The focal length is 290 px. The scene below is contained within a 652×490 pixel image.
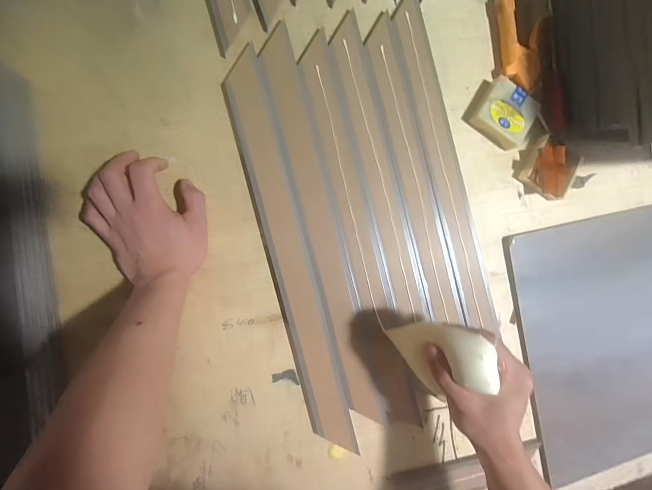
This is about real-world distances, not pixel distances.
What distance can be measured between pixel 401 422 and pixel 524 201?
35.3cm

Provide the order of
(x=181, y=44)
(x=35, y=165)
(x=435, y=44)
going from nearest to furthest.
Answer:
(x=35, y=165), (x=181, y=44), (x=435, y=44)

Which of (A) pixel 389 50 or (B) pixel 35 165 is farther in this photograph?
(A) pixel 389 50

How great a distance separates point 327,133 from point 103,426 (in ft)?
1.125

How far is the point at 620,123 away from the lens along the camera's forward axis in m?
0.348

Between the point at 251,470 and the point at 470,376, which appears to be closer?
the point at 470,376

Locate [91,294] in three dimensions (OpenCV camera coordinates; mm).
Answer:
(-274, 58, 335)

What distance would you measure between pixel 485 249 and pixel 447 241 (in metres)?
0.062

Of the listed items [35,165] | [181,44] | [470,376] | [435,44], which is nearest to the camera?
[470,376]

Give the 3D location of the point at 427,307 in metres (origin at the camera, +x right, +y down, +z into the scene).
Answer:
(0.133, 0.082, 0.377)

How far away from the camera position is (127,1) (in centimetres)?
33.0

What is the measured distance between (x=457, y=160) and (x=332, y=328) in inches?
10.92

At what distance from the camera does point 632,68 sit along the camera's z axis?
336mm

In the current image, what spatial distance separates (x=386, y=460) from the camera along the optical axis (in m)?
0.382

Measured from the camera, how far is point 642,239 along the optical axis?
447mm

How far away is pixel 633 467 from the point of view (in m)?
0.446

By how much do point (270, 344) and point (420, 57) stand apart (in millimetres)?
420

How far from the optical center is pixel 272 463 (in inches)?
14.21

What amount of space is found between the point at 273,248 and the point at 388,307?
0.541 ft

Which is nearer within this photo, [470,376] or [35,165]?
[470,376]

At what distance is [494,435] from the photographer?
0.897 feet

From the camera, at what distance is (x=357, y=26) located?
0.369 m

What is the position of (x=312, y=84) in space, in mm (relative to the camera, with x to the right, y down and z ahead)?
(-17, -200, 357)
